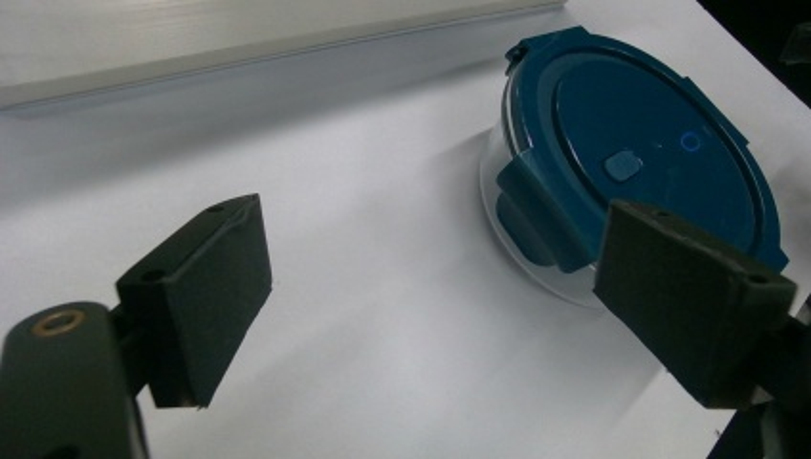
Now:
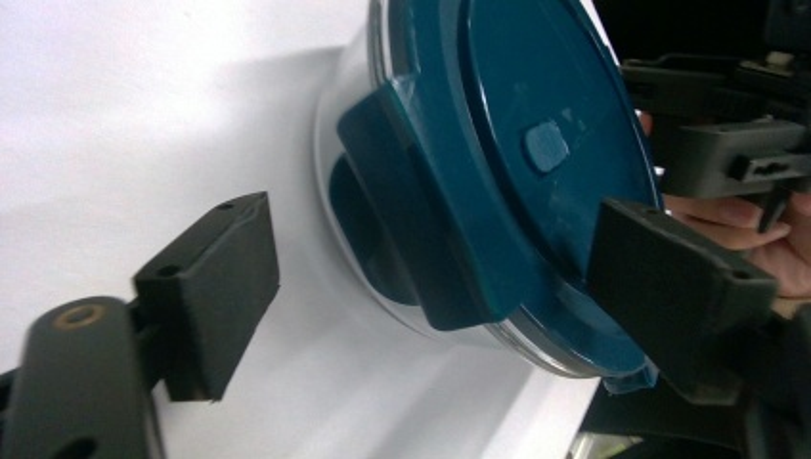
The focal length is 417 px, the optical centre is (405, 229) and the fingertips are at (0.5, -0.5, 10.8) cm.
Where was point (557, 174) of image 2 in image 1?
[634, 181]
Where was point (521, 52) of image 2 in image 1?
[600, 113]
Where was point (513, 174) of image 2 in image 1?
[598, 186]
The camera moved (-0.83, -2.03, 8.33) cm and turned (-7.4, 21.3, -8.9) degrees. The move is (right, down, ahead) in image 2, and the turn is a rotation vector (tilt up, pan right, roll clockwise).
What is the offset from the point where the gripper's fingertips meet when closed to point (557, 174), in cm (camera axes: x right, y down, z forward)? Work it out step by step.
Match in image 1: (634, 181)
Lens distortion: small
Corrected for the turn = (634, 181) rotated by (7.4, -21.3, 8.9) degrees = (470, 155)
Disparity in x = 470 - 557 = -87 px
Pixels from centre = 470 - 405 = 65 px
Depth = (focal length × move right - pixels from centre × move ahead) / disparity = (417 × (-0.83) - 65 × 8.33) / (-87) = (-346.11 - 541.45) / (-87) = -887.56 / (-87) = 10.2 cm
Right of the camera = (x - centre x) × depth / focal length = (557 - 405) × 10.2 / 417 = 3.7 cm
Down from the camera = (y - centre y) × depth / focal length = (174 - 229) × 10.2 / 417 = -1.3 cm
Offset = (right, down, depth) - fingertips = (3.7, -1.3, 10.2) - (0.5, -0.5, 10.8) = (3.2, -0.8, -0.6) cm
Would closing now pinch that exact spot? maybe
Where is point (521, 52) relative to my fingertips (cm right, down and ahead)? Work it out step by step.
Match in image 1: (600, 113)
Lens distortion: small
Corrected for the turn = (600, 113) rotated by (7.4, -21.3, 8.9) degrees = (455, 86)
Disparity in x = 455 - 521 = -66 px
Pixels from centre = 455 - 405 = 50 px
Depth = (focal length × move right - pixels from centre × move ahead) / disparity = (417 × (-0.83) - 50 × 8.33) / (-66) = (-346.11 - 416.5) / (-66) = -762.61 / (-66) = 11.6 cm
Right of the camera = (x - centre x) × depth / focal length = (521 - 405) × 11.6 / 417 = 3.2 cm
Down from the camera = (y - centre y) × depth / focal length = (52 - 229) × 11.6 / 417 = -4.9 cm
Offset = (right, down, depth) - fingertips = (3.2, -4.9, 11.6) - (0.5, -0.5, 10.8) = (2.7, -4.4, 0.8) cm
Would closing now pinch that exact spot? no
